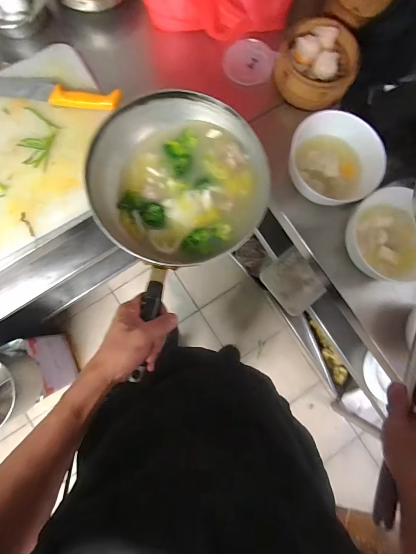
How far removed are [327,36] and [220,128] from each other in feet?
1.16

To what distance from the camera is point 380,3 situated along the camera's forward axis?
61.7cm

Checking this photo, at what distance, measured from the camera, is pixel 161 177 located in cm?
51.4

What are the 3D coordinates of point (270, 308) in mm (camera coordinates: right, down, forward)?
(303, 151, 1461)

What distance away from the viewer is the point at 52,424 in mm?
355

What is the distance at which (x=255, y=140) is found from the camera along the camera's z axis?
48.7 centimetres

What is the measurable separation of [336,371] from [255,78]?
108.8 cm

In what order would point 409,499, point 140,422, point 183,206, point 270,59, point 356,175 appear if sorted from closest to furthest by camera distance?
point 409,499, point 140,422, point 183,206, point 356,175, point 270,59

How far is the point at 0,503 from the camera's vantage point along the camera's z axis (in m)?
0.31

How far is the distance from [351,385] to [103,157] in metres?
1.19

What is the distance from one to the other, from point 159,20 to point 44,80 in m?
0.28

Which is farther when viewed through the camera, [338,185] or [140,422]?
[338,185]

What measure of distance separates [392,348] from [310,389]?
85.0 cm

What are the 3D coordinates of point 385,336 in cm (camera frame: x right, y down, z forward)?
(39.2, 13.2, 66.5)

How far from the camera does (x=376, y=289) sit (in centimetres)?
68.3

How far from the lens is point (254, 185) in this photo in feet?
1.63

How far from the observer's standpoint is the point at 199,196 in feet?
1.68

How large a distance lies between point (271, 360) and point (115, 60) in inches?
51.15

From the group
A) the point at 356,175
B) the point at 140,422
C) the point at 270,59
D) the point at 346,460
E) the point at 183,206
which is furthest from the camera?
the point at 346,460

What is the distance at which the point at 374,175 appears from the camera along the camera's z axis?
591 mm

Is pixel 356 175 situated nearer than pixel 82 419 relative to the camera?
No

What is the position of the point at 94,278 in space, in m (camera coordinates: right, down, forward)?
(-0.491, 0.008, 1.309)

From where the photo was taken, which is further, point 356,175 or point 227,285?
point 227,285
